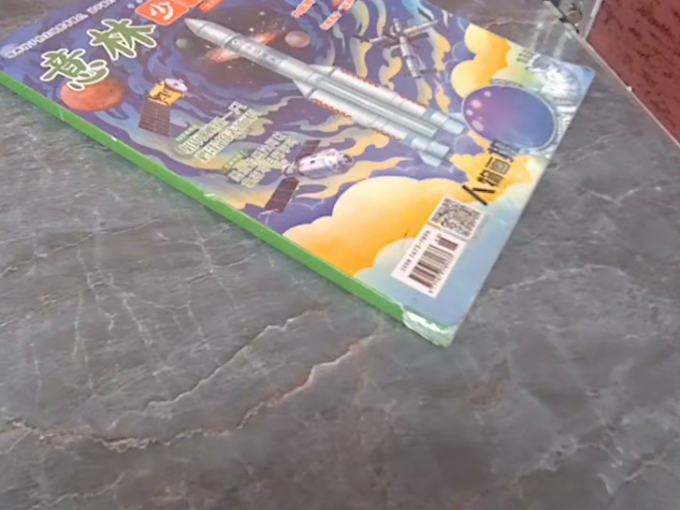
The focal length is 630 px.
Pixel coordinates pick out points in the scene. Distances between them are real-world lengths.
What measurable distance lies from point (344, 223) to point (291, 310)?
0.140ft

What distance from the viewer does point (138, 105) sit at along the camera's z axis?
289 millimetres

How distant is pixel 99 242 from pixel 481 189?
16.3cm

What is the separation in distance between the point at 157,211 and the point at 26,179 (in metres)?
0.061

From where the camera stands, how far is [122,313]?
0.225 meters

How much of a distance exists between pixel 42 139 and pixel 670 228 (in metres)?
0.284

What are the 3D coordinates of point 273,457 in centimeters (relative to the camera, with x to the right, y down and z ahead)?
(-2.2, 5.9, 20.2)

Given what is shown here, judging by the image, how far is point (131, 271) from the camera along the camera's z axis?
23.7 centimetres

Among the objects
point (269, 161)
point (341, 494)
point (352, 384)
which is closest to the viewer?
point (341, 494)

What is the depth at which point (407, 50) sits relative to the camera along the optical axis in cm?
34.2

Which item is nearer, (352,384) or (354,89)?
(352,384)

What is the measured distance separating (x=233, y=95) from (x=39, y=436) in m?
0.174

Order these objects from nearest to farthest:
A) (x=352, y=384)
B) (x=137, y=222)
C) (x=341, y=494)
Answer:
(x=341, y=494)
(x=352, y=384)
(x=137, y=222)

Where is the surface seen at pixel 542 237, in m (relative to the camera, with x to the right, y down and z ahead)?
(0.083, -0.008, 0.282)

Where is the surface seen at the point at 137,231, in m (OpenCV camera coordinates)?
(-0.084, -0.009, 0.250)

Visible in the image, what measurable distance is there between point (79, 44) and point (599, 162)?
26.7 centimetres

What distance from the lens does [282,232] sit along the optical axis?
251 millimetres

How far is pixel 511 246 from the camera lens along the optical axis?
276 millimetres

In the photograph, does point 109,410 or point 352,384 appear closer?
point 109,410

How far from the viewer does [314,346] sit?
230 mm

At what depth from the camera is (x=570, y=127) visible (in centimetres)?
33.5

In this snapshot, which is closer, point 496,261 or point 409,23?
point 496,261

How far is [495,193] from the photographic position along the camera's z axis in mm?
281
